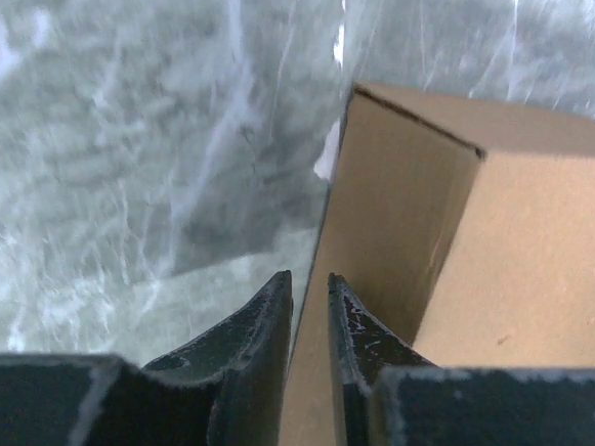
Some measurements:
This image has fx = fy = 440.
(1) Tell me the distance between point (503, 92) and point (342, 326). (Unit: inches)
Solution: About 5.4in.
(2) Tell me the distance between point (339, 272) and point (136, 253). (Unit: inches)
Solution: About 2.7in.
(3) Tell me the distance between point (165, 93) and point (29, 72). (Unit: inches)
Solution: About 1.2in.
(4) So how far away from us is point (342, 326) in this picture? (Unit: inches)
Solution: I'd say 3.7in.
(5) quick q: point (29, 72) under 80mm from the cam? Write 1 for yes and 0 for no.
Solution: 0
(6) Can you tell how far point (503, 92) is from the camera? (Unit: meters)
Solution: The camera is 0.180m from point (503, 92).
